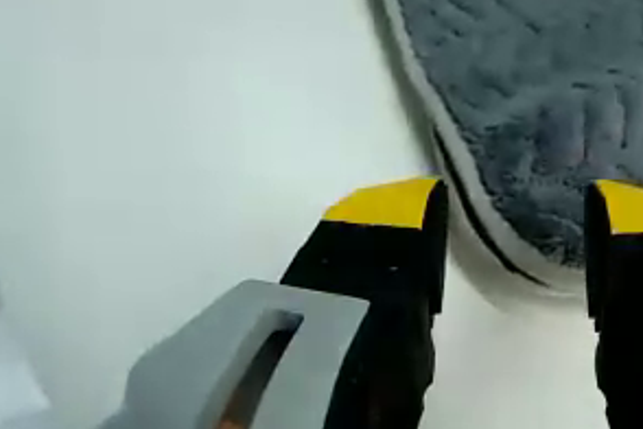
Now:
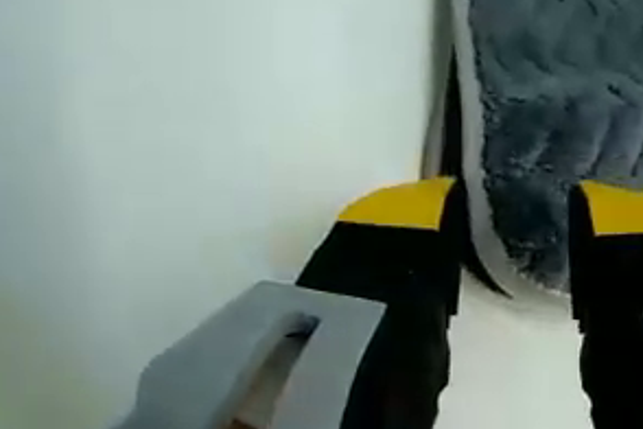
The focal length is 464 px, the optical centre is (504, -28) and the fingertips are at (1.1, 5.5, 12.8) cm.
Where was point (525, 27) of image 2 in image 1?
[479, 65]
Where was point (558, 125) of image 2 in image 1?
[538, 132]
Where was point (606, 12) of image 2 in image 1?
[548, 25]
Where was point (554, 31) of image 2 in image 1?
[506, 59]
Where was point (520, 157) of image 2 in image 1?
[514, 171]
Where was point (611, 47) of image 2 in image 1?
[563, 52]
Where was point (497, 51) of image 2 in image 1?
[462, 94]
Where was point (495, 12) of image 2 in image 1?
[448, 63]
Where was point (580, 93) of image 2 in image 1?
[549, 99]
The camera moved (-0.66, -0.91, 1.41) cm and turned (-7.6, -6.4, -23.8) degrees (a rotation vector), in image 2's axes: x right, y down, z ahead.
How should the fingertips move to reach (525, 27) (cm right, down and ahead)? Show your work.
Same point in image 1: (479, 65)
Lens distortion: small
With the camera's turn undone = (479, 65) rotated by (7.6, 6.4, 23.8) degrees = (507, -3)
Parallax in y = -3 - 27 = -30 px
Pixels from centre = -3 - (-28) = 25 px
Depth = (focal length * move down - pixels from centre * move ahead) / parallax = (464 * (-0.91) - 25 * 1.41) / (-30) = (-422.24 - 35.25) / (-30) = -457.49 / (-30) = 15.2 cm
Right of the camera = (x - centre x) * depth / focal length = (525 - 504) * 15.2 / 464 = 0.7 cm
Down from the camera = (y - centre y) * depth / focal length = (27 - (-28)) * 15.2 / 464 = 1.8 cm
Offset = (right, down, depth) - fingertips = (0.7, 1.8, 15.2) - (1.1, 5.5, 12.8) = (-0.4, -3.7, 2.4) cm
Would the fingertips close on that exact spot? no
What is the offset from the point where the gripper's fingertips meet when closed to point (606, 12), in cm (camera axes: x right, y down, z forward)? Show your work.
Same point in image 1: (548, 25)
Lens distortion: small
With the camera's turn undone = (548, 25) rotated by (7.6, 6.4, 23.8) degrees = (586, -11)
Parallax in y = -11 - 12 = -23 px
Pixels from centre = -11 - (-28) = 17 px
Depth = (focal length * move down - pixels from centre * move ahead) / parallax = (464 * (-0.91) - 17 * 1.41) / (-23) = (-422.24 - 23.97) / (-23) = -446.21 / (-23) = 19.4 cm
Right of the camera = (x - centre x) * depth / focal length = (606 - 504) * 19.4 / 464 = 4.3 cm
Down from the camera = (y - centre y) * depth / focal length = (12 - (-28)) * 19.4 / 464 = 1.7 cm
Offset = (right, down, depth) - fingertips = (4.3, 1.7, 19.4) - (1.1, 5.5, 12.8) = (3.2, -3.8, 6.6) cm
Would the fingertips close on that exact spot? no
